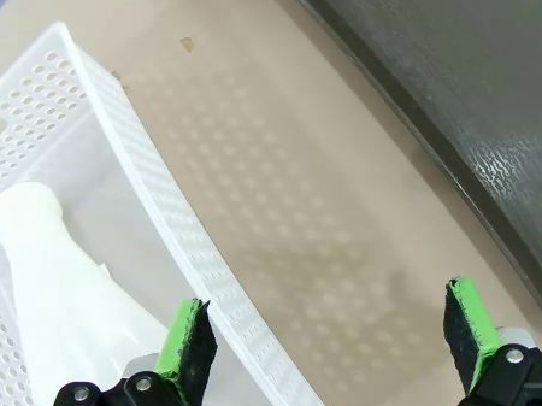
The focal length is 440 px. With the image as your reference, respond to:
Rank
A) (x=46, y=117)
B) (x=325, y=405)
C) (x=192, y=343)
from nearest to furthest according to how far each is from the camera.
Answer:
(x=192, y=343)
(x=325, y=405)
(x=46, y=117)

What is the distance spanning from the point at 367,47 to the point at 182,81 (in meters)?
0.123

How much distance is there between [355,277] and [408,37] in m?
0.149

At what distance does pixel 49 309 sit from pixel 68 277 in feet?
0.069

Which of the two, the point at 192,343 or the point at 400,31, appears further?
the point at 400,31

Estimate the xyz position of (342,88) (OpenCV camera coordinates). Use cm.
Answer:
(4.3, -6.9, 25.6)

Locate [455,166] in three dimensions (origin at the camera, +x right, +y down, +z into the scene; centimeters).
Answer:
(10.3, -2.0, 22.8)

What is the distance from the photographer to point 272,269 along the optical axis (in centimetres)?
25.9

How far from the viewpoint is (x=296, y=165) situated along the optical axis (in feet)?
0.852

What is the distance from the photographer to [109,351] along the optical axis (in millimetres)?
205

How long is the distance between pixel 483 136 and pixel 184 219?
0.180m

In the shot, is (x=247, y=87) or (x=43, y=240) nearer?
(x=43, y=240)

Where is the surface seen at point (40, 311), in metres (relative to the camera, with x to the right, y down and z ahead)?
(-0.131, 0.062, 0.218)

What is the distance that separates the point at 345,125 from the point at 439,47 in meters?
0.077

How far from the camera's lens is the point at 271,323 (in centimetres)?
25.8

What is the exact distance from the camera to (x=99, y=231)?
0.942ft

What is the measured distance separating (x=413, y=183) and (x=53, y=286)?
21.4 cm

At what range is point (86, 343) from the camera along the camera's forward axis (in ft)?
0.680

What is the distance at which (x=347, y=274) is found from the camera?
0.249 metres

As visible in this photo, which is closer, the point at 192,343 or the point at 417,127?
the point at 192,343

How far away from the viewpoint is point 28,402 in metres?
0.268

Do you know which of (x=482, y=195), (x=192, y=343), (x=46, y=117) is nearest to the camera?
(x=192, y=343)

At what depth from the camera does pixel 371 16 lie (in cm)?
25.0
